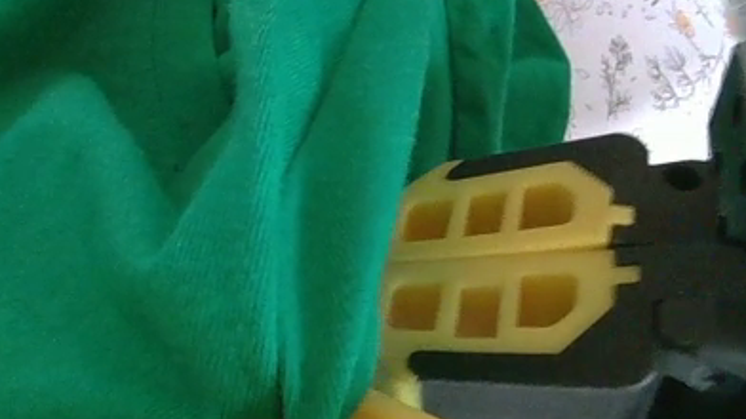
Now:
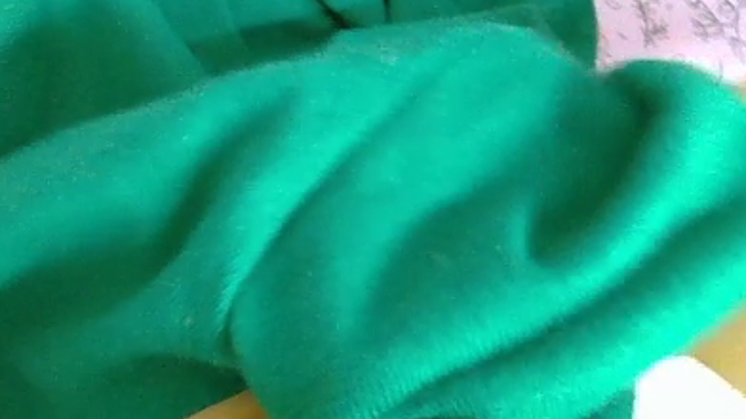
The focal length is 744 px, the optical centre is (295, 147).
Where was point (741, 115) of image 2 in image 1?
moved
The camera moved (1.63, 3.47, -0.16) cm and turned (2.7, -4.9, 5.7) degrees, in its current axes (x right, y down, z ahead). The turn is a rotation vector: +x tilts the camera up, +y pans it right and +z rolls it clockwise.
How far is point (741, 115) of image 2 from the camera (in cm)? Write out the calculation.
Match in image 1: it moved, so can't triangulate
Depth ≈ 8.8 cm
